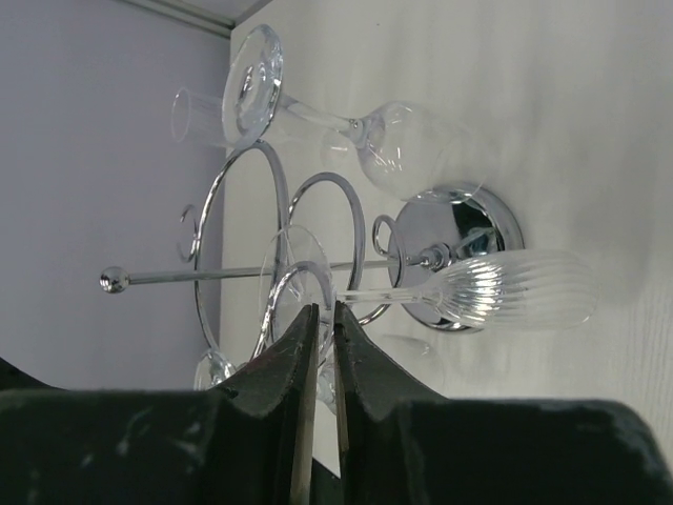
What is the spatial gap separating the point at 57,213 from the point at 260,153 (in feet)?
1.190

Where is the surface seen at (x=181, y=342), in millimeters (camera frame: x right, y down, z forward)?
(-323, 180, 855)

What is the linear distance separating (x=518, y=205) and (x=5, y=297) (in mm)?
773

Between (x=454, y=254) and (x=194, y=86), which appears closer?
(x=454, y=254)

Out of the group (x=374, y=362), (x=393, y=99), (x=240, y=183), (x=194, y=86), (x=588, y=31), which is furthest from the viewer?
(x=194, y=86)

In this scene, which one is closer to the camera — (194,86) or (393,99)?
(393,99)

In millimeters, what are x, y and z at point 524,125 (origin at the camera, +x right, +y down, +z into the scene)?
(161, -111, 350)

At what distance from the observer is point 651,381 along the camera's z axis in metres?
0.280

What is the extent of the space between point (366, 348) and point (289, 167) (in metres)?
0.564

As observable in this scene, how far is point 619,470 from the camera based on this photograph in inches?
1.20

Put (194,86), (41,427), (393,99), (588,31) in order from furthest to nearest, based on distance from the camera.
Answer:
(194,86), (393,99), (588,31), (41,427)

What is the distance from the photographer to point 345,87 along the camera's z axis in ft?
1.748

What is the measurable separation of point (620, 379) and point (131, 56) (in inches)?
34.02

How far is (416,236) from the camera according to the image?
0.418m

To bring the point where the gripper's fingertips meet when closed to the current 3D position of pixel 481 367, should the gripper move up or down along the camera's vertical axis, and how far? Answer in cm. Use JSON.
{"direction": "down", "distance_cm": 8.4}

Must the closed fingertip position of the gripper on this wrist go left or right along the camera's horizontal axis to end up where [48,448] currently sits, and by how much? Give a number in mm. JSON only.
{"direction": "left", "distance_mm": 18}

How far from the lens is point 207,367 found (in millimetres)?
269

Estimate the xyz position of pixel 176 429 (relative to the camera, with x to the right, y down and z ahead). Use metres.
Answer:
(-0.013, 0.014, 0.032)

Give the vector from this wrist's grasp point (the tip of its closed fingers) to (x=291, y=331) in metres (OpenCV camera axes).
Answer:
(-0.008, 0.001, -0.036)

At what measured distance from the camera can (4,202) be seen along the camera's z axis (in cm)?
65.4

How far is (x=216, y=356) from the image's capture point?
0.270 meters

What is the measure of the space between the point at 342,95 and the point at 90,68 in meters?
0.481

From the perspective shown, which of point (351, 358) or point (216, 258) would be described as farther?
point (216, 258)

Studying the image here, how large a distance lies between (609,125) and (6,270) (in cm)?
83.2

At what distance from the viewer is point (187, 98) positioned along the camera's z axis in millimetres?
416

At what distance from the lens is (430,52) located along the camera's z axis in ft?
1.399

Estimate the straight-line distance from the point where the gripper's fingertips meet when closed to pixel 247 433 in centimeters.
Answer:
10.5
